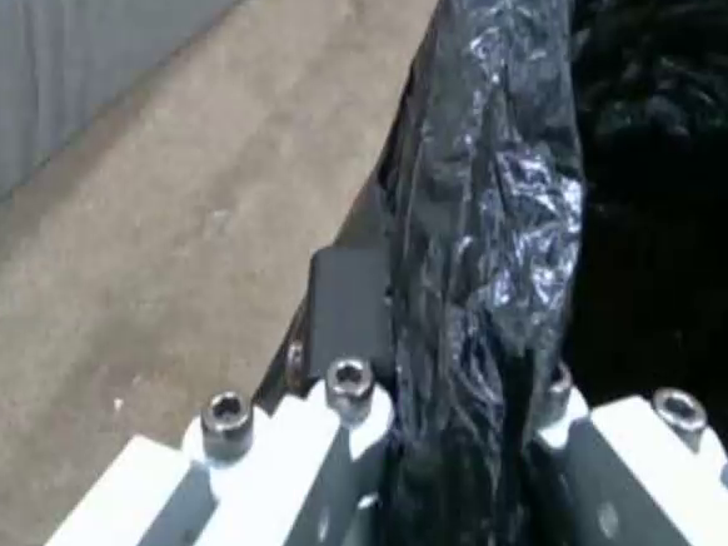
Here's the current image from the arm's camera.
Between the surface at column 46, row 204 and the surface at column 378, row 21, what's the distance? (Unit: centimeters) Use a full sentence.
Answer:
The distance from the surface at column 46, row 204 to the surface at column 378, row 21 is 57.6 centimeters.
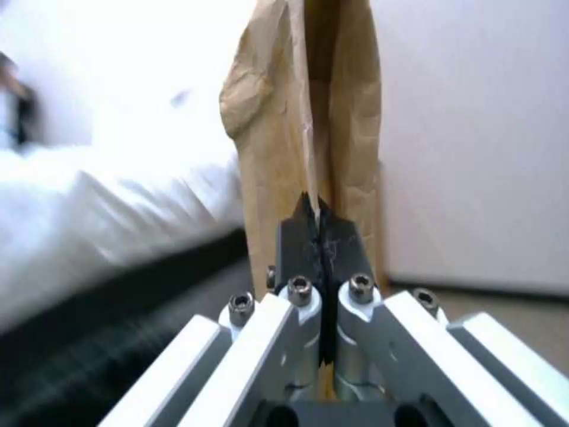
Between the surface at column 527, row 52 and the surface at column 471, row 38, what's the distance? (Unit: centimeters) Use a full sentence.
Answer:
The distance from the surface at column 527, row 52 to the surface at column 471, row 38 is 16.9 centimeters.
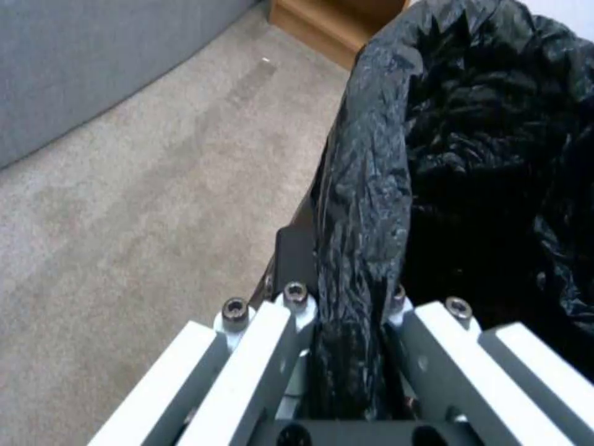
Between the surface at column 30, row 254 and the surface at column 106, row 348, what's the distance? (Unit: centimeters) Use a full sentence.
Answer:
The distance from the surface at column 30, row 254 to the surface at column 106, row 348 is 14.9 centimeters.
